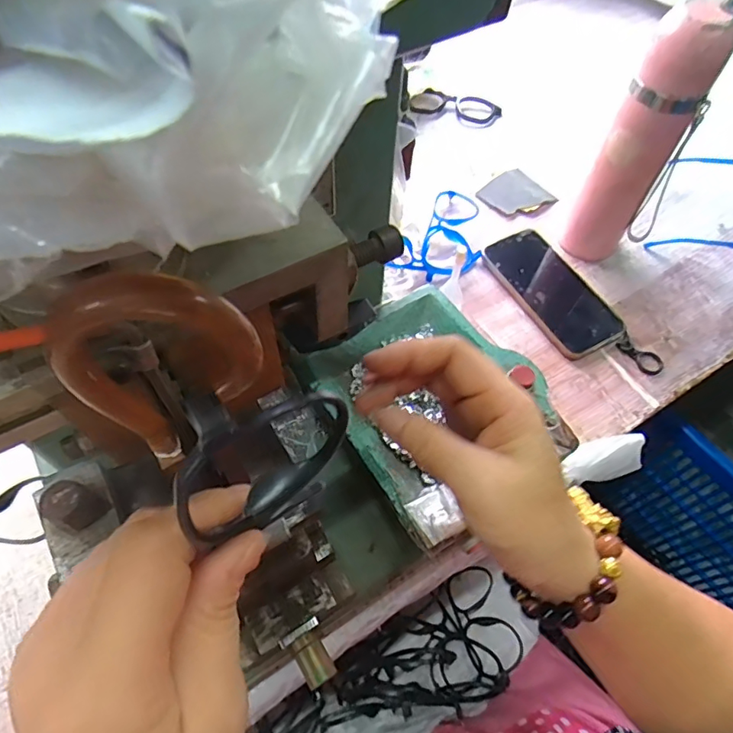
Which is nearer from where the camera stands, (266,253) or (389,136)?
(266,253)

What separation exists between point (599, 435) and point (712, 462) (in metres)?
0.508

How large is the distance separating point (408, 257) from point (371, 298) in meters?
0.142

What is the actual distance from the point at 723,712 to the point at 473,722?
0.798 ft

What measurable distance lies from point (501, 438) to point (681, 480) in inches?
33.76

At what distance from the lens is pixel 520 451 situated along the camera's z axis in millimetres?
231

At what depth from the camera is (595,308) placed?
0.544 meters

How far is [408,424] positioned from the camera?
9.54 inches

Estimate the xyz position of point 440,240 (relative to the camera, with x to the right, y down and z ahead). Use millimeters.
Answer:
(84, -143, 576)

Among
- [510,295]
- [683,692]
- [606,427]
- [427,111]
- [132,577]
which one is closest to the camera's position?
[132,577]

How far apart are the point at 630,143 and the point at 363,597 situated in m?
0.452

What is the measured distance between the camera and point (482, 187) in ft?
2.078

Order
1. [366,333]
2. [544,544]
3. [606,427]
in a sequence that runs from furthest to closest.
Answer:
[606,427]
[366,333]
[544,544]

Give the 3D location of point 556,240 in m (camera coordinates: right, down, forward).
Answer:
(0.219, -0.146, 0.589)

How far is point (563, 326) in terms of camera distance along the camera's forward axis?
1.745ft

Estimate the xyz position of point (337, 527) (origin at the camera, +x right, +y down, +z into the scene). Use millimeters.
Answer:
(-21, 117, 371)

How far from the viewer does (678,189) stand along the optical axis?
63.7cm

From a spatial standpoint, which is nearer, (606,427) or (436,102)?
(606,427)

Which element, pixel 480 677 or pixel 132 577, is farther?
pixel 480 677

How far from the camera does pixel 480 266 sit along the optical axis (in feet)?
1.863

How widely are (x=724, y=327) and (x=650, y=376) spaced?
116 mm

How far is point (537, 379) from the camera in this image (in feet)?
1.338

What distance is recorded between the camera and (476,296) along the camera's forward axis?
1.801 ft
